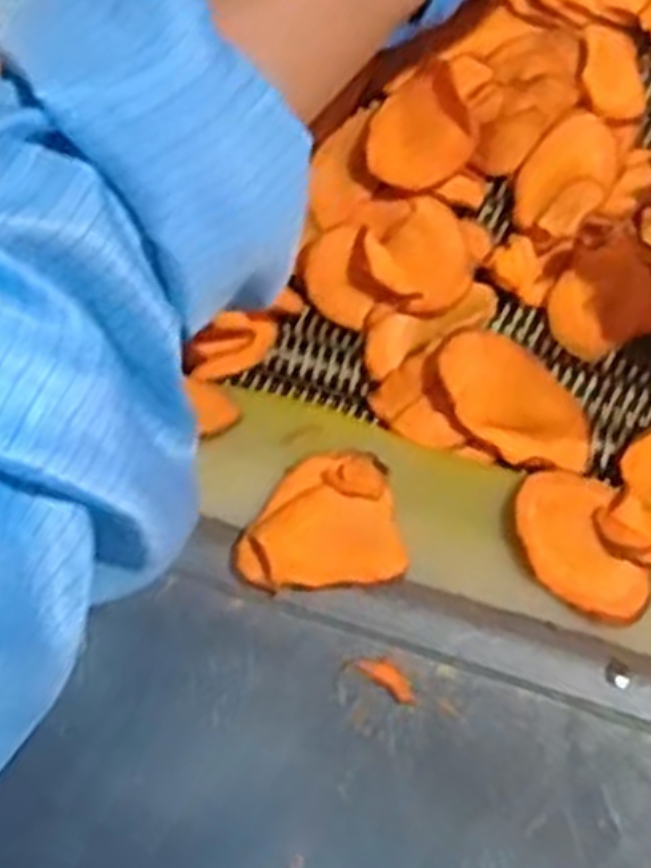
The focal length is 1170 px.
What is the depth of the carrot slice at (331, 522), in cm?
39.6
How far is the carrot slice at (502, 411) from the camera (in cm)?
43.6
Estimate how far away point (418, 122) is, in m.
0.46
